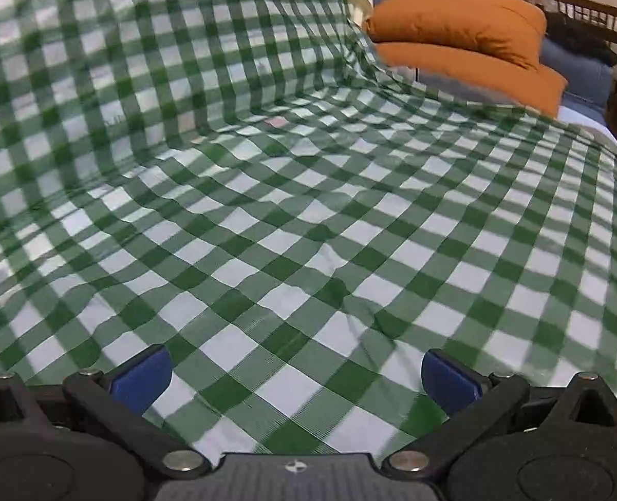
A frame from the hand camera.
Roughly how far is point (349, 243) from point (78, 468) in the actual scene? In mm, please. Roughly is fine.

334 mm

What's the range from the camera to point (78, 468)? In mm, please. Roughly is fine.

47 mm

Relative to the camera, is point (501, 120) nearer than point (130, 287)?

Nope

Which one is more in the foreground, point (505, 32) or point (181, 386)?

Point (181, 386)

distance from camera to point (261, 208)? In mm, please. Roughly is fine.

424 mm

